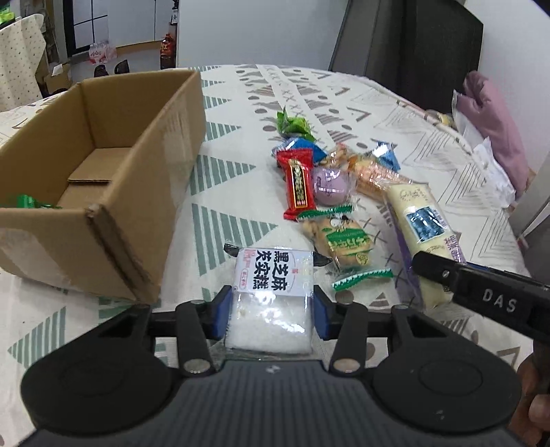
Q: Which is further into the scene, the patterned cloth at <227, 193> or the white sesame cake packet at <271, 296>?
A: the patterned cloth
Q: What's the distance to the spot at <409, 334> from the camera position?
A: 7.0cm
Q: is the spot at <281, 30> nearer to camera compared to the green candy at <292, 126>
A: no
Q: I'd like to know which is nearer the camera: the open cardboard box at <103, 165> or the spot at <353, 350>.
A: the spot at <353, 350>
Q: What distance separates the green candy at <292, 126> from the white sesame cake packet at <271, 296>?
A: 22.8cm
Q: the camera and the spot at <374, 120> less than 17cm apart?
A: no
